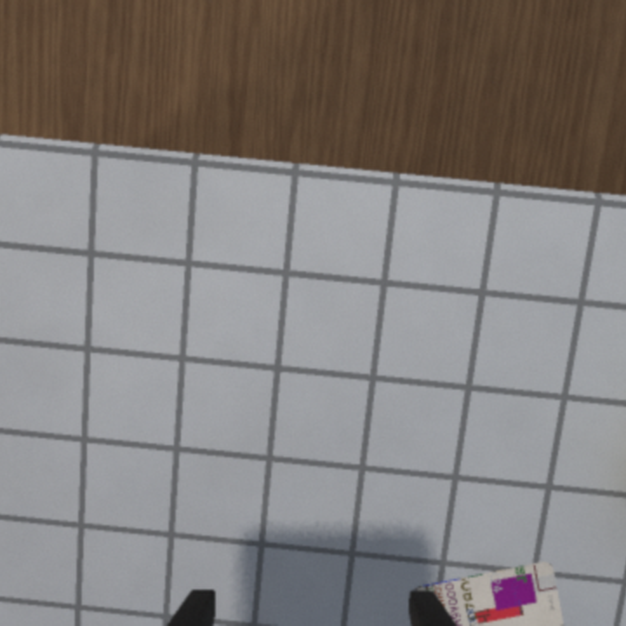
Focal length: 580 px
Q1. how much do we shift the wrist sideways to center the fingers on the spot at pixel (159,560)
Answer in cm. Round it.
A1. left by 6

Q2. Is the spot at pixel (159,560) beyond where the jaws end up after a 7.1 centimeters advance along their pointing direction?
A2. yes

